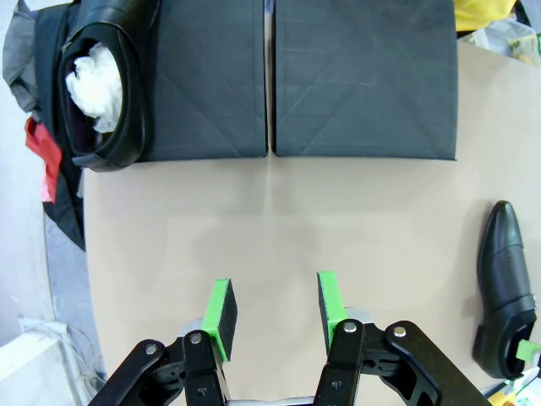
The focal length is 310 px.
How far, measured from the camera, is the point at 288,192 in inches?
14.87

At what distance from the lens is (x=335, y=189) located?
0.379 metres

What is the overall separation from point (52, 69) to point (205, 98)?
0.547 meters

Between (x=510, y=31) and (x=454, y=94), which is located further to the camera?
(x=510, y=31)

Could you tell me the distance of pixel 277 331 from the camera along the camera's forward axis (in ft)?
1.258

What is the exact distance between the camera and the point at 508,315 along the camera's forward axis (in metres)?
0.315

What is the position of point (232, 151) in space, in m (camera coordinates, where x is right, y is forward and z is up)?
(-0.042, 0.313, 0.058)

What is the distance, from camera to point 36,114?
25.61 inches

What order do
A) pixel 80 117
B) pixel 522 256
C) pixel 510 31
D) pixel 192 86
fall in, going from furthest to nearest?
pixel 510 31
pixel 522 256
pixel 192 86
pixel 80 117

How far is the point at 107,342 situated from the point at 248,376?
21.3cm

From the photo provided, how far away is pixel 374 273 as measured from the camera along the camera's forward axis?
0.384 m

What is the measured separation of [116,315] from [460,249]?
0.503 meters

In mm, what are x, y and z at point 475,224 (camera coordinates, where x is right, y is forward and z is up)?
(301, 386, -25)

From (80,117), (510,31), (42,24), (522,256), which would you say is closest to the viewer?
(80,117)

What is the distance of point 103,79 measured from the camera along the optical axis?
227 millimetres

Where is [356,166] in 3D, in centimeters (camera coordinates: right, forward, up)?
(10.7, 37.8, 5.2)

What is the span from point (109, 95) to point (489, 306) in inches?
21.05

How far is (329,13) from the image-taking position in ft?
0.901

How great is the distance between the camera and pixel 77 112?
0.770 ft

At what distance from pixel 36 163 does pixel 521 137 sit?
1.871 metres

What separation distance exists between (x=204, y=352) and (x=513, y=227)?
452 millimetres

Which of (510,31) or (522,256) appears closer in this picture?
(522,256)

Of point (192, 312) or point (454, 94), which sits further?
point (192, 312)
